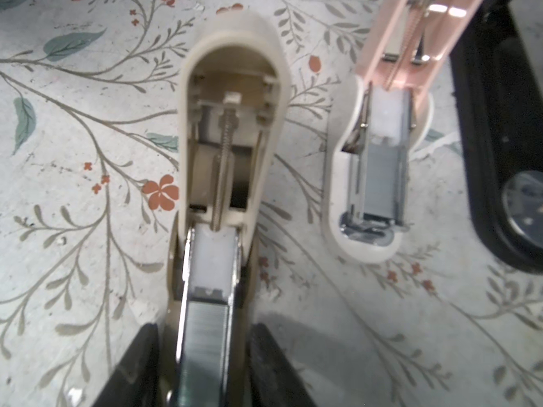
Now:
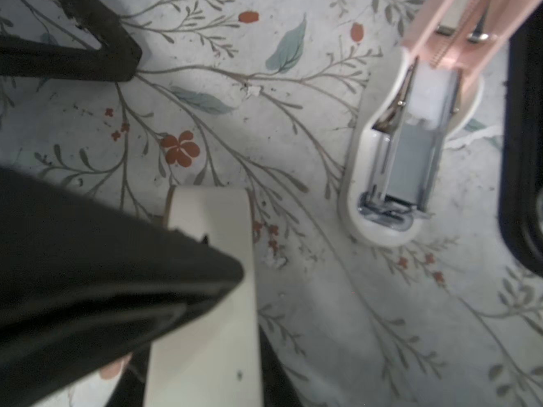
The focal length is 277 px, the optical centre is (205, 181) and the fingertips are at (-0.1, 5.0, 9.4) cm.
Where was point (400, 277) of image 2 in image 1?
[392, 292]
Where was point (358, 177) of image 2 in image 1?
[335, 199]
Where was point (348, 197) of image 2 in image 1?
[329, 220]
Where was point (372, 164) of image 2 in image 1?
[347, 185]
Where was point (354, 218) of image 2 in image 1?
[339, 239]
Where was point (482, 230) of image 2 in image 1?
[459, 233]
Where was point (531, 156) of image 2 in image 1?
[489, 157]
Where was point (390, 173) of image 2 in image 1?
[364, 192]
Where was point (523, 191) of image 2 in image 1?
[489, 191]
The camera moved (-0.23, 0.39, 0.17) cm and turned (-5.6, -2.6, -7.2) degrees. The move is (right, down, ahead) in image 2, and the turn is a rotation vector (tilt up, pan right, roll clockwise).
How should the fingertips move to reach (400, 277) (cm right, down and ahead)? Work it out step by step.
Match in image 1: (392, 292)
Lens distortion: small, but non-square pixels can throw off triangulation
Depth ≈ 10.1 cm
Right of the camera ≈ 7.2 cm
Down from the camera ≈ 3.3 cm
From the fingertips = (right, down, depth) − fingertips = (7.2, 3.3, 10.1) − (-0.1, 5.0, 9.4) = (7.3, -1.7, 0.7) cm
Between the fingers? no
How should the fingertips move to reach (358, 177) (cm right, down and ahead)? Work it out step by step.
Match in image 1: (335, 199)
Lens distortion: small, but non-square pixels can throw off triangulation
Depth ≈ 10.1 cm
Right of the camera = (x − centre x) × depth ÷ focal length = (358 − 205) × 10.1 ÷ 277 = 5.6 cm
Down from the camera = (y − centre y) × depth ÷ focal length = (177 − 181) × 10.1 ÷ 277 = -0.1 cm
From the fingertips = (right, down, depth) − fingertips = (5.6, -0.1, 10.1) − (-0.1, 5.0, 9.4) = (5.7, -5.1, 0.7) cm
Between the fingers? no
